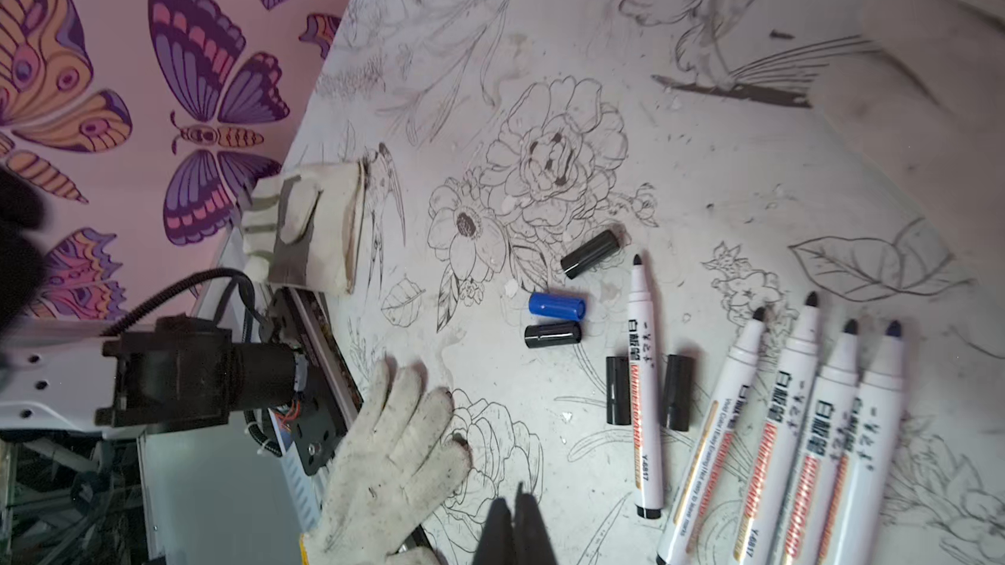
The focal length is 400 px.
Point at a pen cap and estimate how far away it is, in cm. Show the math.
Location: (557, 306)
Opposite edges: (528, 303), (585, 310)
Apparent span = sqrt((585 - 528)^2 + (310 - 303)^2) = 57 px
Actual span: about 3.6 cm
Distance from the camera = focal length * actual span / apparent span = 400 * 3.6 / 57 = 25.3 cm
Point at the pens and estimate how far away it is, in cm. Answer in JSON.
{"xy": [776, 449], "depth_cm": 17.4}
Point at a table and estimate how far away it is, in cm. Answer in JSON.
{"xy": [721, 158], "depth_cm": 20.7}
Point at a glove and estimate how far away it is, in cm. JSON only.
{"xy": [390, 474], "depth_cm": 33.1}
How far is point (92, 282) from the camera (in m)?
0.564
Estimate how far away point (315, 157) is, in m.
0.470
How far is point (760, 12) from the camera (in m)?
0.203
